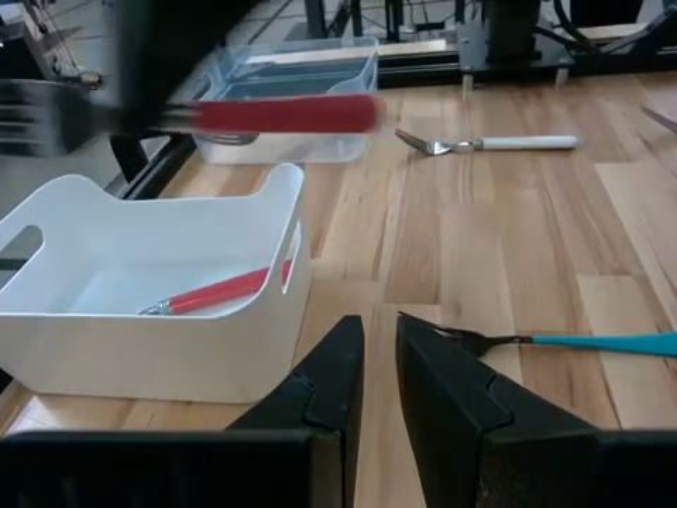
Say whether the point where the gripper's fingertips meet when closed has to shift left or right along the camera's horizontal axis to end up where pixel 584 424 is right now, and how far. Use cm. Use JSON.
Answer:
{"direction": "right", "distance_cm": 2.2}

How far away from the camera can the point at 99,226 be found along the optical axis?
1.158ft

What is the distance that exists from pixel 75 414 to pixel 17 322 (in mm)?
74

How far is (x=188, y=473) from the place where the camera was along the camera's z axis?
35 mm

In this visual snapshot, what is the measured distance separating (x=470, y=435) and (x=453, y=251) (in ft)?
0.930

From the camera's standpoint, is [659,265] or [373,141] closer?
[659,265]

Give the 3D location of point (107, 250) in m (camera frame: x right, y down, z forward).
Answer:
(-0.183, -0.003, 0.363)

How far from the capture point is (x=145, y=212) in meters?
0.345

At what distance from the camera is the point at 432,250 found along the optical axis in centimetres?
34.2

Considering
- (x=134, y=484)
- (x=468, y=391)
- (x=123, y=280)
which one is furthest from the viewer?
(x=123, y=280)

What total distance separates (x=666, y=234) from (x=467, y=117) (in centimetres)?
24.2

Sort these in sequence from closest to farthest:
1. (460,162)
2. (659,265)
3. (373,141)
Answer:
(659,265), (460,162), (373,141)

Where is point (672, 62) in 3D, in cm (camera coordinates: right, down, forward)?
(38.4, -22.0, 51.9)

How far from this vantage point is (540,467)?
0.046m

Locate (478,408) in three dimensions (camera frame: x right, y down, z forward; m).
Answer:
(0.019, 0.021, 0.063)

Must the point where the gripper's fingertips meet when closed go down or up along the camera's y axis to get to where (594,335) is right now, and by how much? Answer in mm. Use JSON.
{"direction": "down", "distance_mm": 28}

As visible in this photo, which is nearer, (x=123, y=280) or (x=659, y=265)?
(x=659, y=265)

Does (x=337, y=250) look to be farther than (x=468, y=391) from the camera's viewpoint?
Yes

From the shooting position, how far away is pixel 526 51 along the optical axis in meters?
0.546

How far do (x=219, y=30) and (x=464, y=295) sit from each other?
8.46 inches

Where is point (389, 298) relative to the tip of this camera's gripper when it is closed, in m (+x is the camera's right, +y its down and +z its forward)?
(0.024, 0.010, 0.201)

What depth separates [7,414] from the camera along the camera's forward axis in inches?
10.91

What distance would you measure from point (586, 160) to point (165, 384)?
387mm

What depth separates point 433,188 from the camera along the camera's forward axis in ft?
1.327

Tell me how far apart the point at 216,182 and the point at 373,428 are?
310 millimetres

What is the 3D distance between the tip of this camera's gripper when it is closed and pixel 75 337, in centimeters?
19.0

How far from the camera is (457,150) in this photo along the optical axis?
1.474 ft
